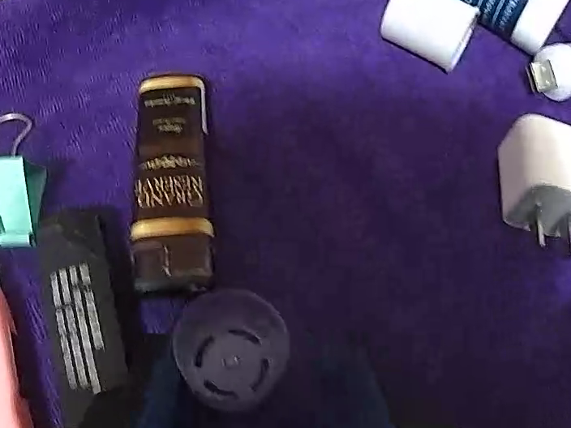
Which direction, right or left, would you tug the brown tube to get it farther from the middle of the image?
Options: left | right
left
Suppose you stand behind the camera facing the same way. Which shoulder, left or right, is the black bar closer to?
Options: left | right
left
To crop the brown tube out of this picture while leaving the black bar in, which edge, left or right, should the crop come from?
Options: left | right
right
